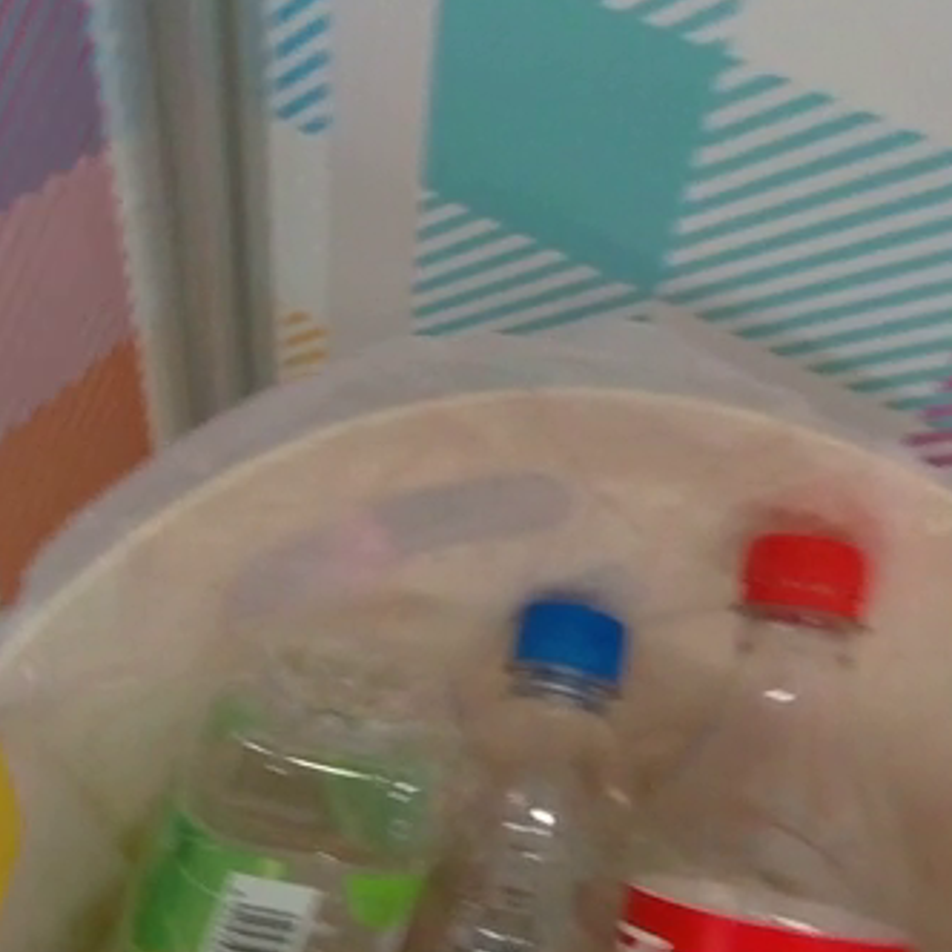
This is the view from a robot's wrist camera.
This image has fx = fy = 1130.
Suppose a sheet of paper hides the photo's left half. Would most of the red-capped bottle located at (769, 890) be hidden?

No.

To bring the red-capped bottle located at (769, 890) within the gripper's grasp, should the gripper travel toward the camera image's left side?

No.

